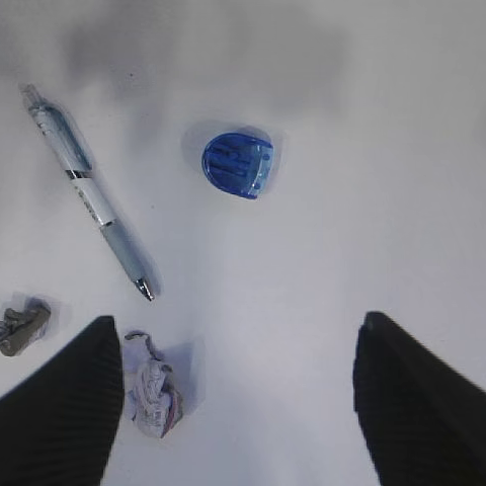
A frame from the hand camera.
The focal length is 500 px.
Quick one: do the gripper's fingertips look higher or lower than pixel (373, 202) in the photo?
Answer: lower
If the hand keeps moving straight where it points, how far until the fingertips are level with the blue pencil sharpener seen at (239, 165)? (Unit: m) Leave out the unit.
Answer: 0.185
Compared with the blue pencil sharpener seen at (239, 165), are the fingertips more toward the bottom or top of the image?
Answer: bottom
